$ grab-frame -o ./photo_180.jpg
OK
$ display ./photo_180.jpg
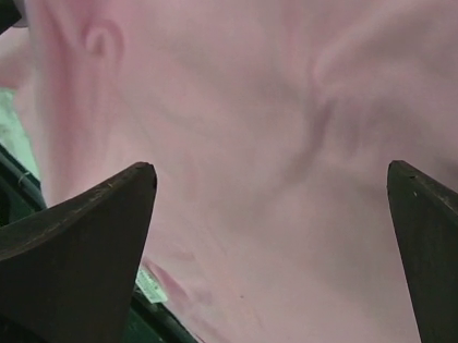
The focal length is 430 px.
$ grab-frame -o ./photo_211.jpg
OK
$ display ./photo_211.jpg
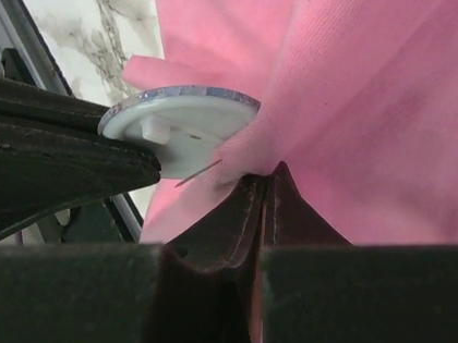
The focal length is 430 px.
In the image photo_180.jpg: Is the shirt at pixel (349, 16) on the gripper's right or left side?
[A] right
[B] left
A

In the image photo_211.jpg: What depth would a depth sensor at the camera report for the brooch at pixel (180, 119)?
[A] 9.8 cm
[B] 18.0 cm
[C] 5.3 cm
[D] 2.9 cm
A

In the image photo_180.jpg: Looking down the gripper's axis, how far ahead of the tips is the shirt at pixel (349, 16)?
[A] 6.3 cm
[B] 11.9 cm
A

